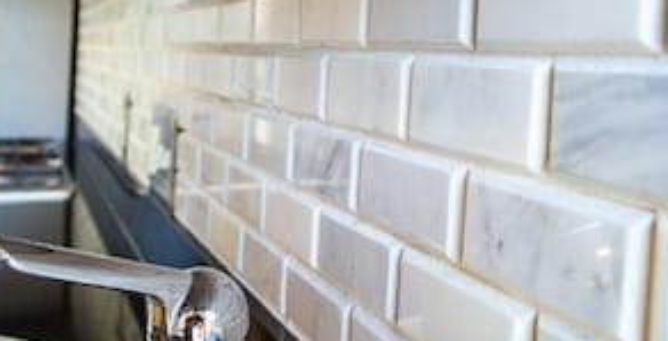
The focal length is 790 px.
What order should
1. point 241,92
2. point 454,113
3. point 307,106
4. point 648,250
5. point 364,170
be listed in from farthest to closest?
point 241,92, point 307,106, point 364,170, point 454,113, point 648,250

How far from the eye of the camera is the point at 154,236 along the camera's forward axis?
49.4 inches

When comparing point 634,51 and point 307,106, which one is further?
point 307,106

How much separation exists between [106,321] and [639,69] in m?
0.89

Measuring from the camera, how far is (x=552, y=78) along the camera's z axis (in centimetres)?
40

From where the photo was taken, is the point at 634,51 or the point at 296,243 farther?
the point at 296,243

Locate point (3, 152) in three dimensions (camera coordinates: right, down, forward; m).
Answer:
(-0.98, -0.05, 2.33)

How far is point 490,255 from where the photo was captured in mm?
450

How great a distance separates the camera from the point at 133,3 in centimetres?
175

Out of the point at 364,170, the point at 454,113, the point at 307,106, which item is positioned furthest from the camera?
the point at 307,106

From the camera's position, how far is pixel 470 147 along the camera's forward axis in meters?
0.47

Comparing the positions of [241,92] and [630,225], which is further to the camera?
[241,92]

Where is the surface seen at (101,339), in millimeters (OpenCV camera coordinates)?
(-295, 216, 999)

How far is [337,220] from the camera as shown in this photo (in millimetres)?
654

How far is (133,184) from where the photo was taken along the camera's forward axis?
1.65 m

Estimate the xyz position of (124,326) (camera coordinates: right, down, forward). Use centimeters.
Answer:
(-27, 20, 102)

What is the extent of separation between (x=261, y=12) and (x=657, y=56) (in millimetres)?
577

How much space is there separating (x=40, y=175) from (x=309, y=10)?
1.47m

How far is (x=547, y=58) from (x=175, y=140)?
94cm

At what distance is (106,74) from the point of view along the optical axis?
7.01 ft

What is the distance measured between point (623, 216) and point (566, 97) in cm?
7

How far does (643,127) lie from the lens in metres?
0.34

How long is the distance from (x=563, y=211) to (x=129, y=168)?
1.49 metres
